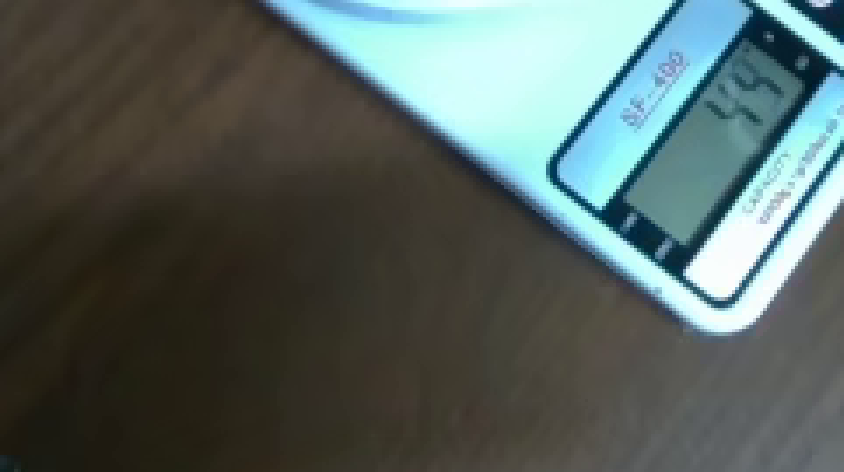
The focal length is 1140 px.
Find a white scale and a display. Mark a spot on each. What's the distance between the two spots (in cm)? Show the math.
White scale: at (663, 29), depth ~ 28.3 cm
Display: at (747, 99), depth ~ 28.1 cm
Difference across the image ~ 2.7 cm
Depth difference = 28.3 - 28.1 = 0.2 cm
Straight-line distance = sqrt(difference across the image**2 + depth difference**2) = sqrt(2.7**2 + 0.2**2) = 2.7 cm
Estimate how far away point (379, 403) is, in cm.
27.6
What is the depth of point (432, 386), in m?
0.277
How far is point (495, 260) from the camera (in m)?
0.286
